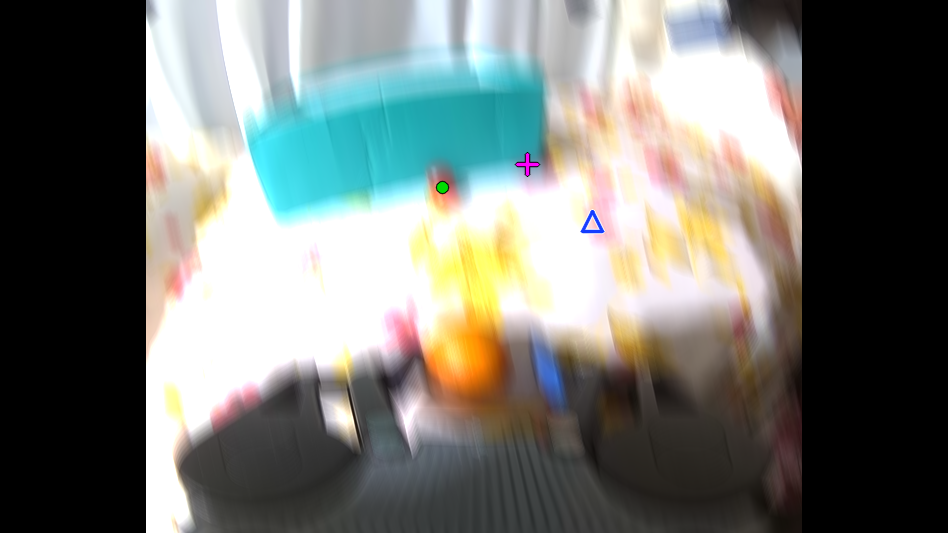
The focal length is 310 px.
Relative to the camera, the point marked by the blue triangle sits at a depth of twenty-six centimetres.
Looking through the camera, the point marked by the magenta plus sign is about thirty-one centimetres away.
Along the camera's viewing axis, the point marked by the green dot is twenty-seven centimetres out.
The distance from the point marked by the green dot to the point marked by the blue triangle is fourteen centimetres.
